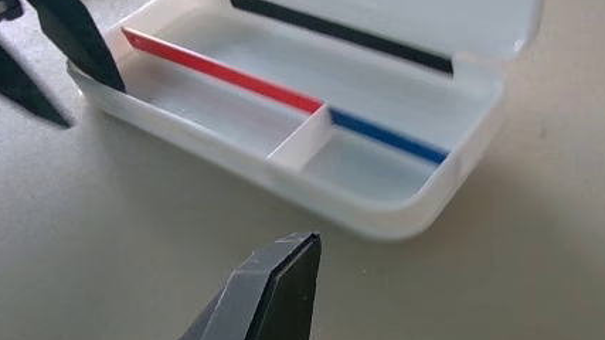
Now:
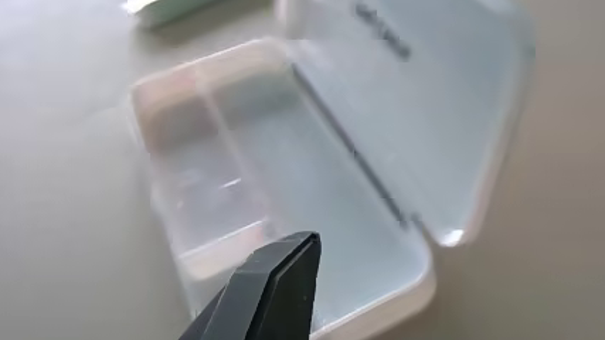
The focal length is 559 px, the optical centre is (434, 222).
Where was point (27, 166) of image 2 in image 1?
out of view
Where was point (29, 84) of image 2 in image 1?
out of view
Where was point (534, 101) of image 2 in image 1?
hidden
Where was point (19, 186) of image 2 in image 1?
out of view
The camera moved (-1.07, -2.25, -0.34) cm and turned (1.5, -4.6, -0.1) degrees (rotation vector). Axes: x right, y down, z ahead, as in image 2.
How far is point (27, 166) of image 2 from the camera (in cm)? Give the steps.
Same point in image 1: out of view, so can't triangulate
Depth by eye ≈ 28.4 cm
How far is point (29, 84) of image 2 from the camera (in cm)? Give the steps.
Same point in image 1: out of view, so can't triangulate
Depth by eye ≈ 33.5 cm
